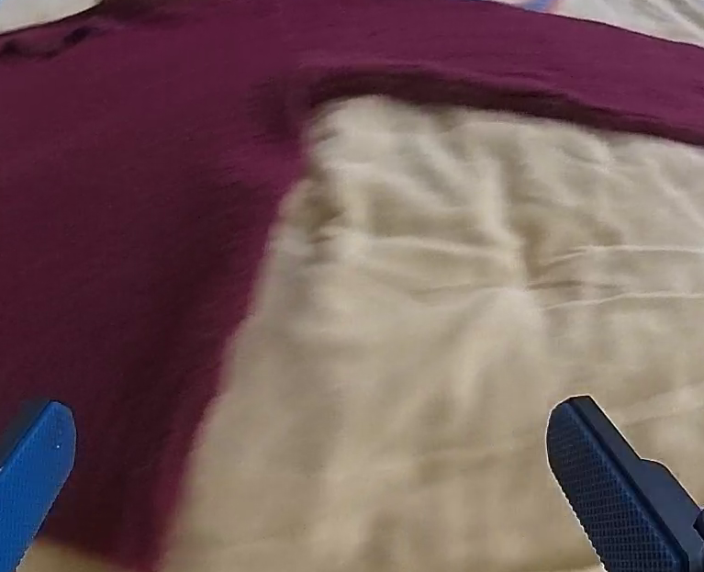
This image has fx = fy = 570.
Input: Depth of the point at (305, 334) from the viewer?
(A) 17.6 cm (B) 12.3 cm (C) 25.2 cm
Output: (C)
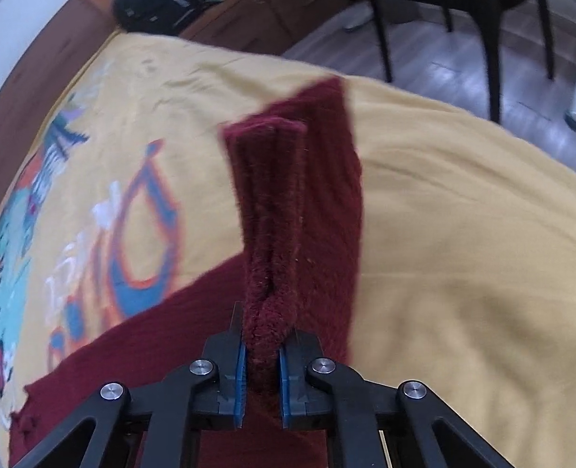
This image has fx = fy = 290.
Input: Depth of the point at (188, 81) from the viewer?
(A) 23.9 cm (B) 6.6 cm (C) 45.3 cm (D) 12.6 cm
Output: (C)
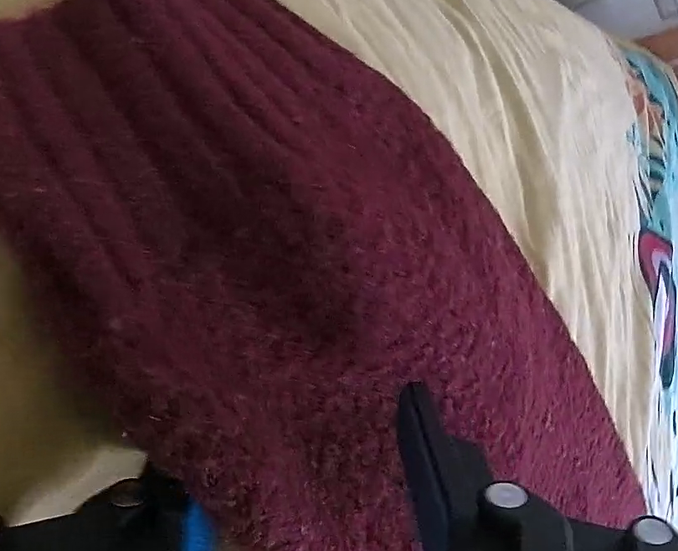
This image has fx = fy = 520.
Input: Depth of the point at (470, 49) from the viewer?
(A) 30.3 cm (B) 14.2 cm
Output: (A)
